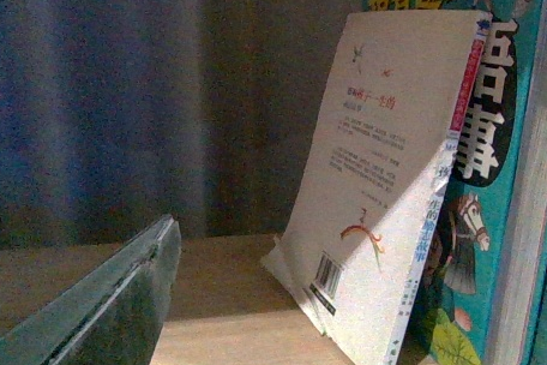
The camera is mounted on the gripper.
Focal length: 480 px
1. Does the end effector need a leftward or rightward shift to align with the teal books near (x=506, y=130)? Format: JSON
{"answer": "right"}
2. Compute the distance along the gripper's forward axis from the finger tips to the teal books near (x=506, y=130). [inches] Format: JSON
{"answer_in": 5}
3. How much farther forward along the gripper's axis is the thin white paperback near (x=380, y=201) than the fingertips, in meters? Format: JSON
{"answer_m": 0.15}
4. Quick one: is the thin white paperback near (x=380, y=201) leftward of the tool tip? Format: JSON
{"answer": false}
